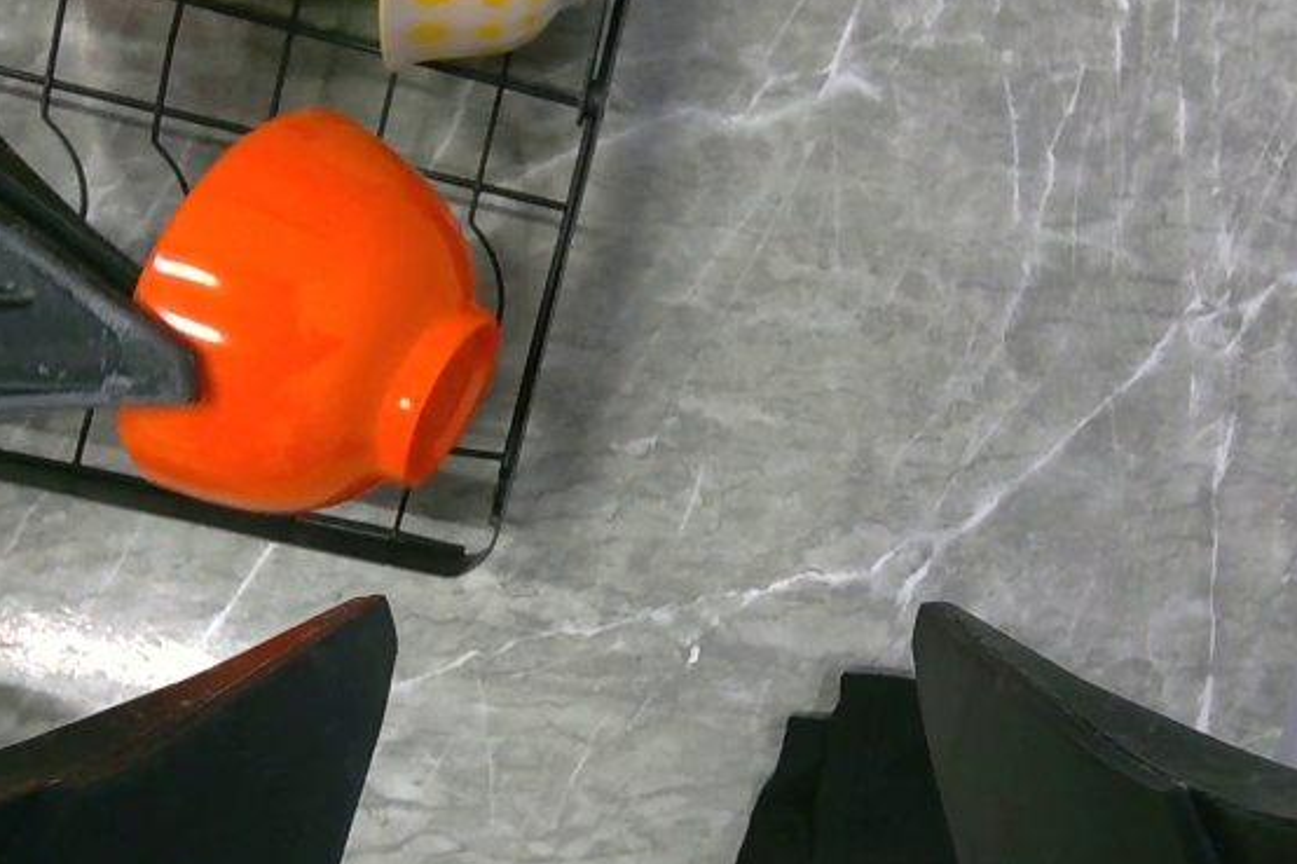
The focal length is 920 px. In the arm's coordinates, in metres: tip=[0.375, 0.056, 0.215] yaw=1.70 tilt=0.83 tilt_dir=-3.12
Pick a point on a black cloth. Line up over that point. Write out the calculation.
Black cloth: at (846, 851)
Where the gripper would land: (612, 528)
Error right in the picture ≈ 0.085 m
Error up in the picture ≈ -0.118 m
Picture right, in the arm's axes = (cos(yaw), sin(yaw)) = (cos(1.70), sin(1.70)) = (-0.129, 0.992)
Picture up, in the arm's axes = (-sin(yaw), cos(yaw)) = (-0.992, -0.129)
Move = error right × picture right + error up × picture up = 0.085 × (-0.129, 0.992) + (-0.118) × (-0.992, -0.129) = (0.106, 0.100) m
Goal = tip + move = (0.375, 0.056) + (0.106, 0.100) = (0.481, 0.156) m
Distance to move = √(0.106² + 0.100²) = 0.146 m
Lined up before the move (within 0.02 m)? 0.146 ≥ 0.02, so no
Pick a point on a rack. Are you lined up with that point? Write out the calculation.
Rack: at (143, 76)
Where the gripper would land: (612, 528)
Error right in the picture ≈ -0.163 m
Error up in the picture ≈ 0.161 m
Picture right, in the arm's axes = (cos(yaw), sin(yaw)) = (cos(1.70), sin(1.70)) = (-0.129, 0.992)
Picture up, in the arm's axes = (-sin(yaw), cos(yaw)) = (-0.992, -0.129)
Move = error right × picture right + error up × picture up = -0.163 × (-0.129, 0.992) + 0.161 × (-0.992, -0.129) = (-0.139, -0.182) m
Goal = tip + move = (0.375, 0.056) + (-0.139, -0.182) = (0.236, -0.126) m
Distance to move = √((-0.139)² + (-0.182)²) = 0.229 m
Lined up (within 0.02 m)? 0.229 ≥ 0.02, so no
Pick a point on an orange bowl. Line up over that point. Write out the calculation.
Orange bowl: at (312, 265)
Where the gripper would land: (612, 528)
Error right in the picture ≈ -0.071 m
Error up in the picture ≈ 0.071 m
Picture right, in the arm's axes = (cos(yaw), sin(yaw)) = (cos(1.70), sin(1.70)) = (-0.129, 0.992)
Picture up, in the arm's axes = (-sin(yaw), cos(yaw)) = (-0.992, -0.129)
Move = error right × picture right + error up × picture up = -0.071 × (-0.129, 0.992) + 0.071 × (-0.992, -0.129) = (-0.061, -0.080) m
Goal = tip + move = (0.375, 0.056) + (-0.061, -0.080) = (0.314, -0.024) m
Distance to move = √((-0.061)² + (-0.080)²) = 0.101 m
Lined up before the move (within 0.02 m)? 0.101 ≥ 0.02, so no
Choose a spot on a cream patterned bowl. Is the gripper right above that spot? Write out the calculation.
Cream patterned bowl: at (453, 1)
Where the gripper would land: (612, 528)
Error right in the picture ≈ -0.044 m
Error up in the picture ≈ 0.150 m
Picture right, in the arm's axes = (cos(yaw), sin(yaw)) = (cos(1.70), sin(1.70)) = (-0.129, 0.992)
Picture up, in the arm's axes = (-sin(yaw), cos(yaw)) = (-0.992, -0.129)
Move = error right × picture right + error up × picture up = -0.044 × (-0.129, 0.992) + 0.150 × (-0.992, -0.129) = (-0.143, -0.063) m
Goal = tip + move = (0.375, 0.056) + (-0.143, -0.063) = (0.232, -0.007) m
Distance to move = √((-0.143)² + (-0.063)²) = 0.156 m
Lined up (within 0.02 m)? 0.156 ≥ 0.02, so no
